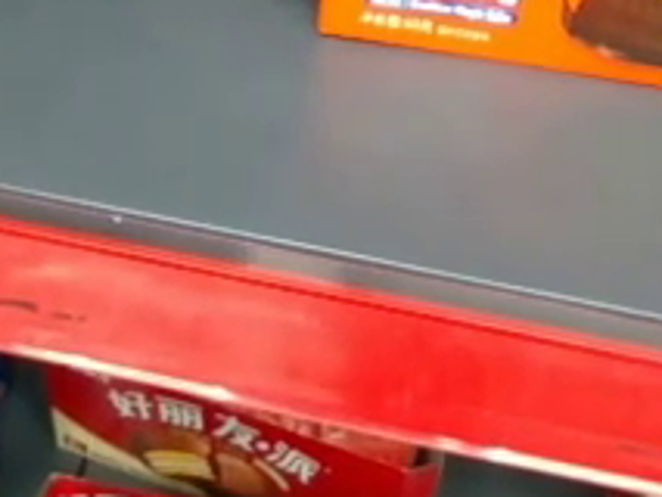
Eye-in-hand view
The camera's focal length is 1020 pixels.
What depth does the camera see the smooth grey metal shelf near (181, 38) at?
about 34.0 cm
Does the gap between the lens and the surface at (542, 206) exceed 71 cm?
no
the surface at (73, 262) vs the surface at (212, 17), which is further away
the surface at (212, 17)
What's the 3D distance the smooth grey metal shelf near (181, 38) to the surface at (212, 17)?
about 1.7 cm
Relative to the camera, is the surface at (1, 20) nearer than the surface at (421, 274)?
no
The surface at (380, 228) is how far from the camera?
about 28.8 cm
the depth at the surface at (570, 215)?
about 29.9 cm
